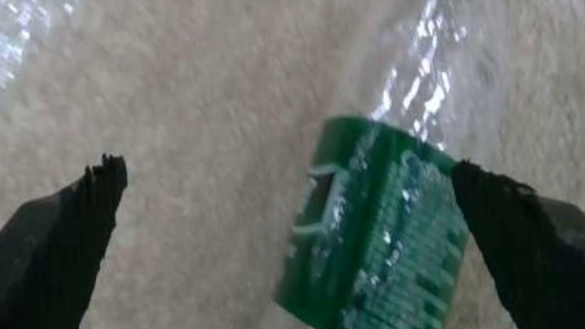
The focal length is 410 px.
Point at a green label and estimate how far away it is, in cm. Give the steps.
Location: (378, 236)
Edge pixels: (293, 228), (457, 271)
Span in the image = sqrt((457 - 293)^2 + (271 - 228)^2) = 170 px
True span ≈ 5.4 cm
Depth = focal length * true span / span in the image = 410 * 5.4 / 170 = 13.0 cm
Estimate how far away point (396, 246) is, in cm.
12.4
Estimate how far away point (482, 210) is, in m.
0.111
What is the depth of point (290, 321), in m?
0.133
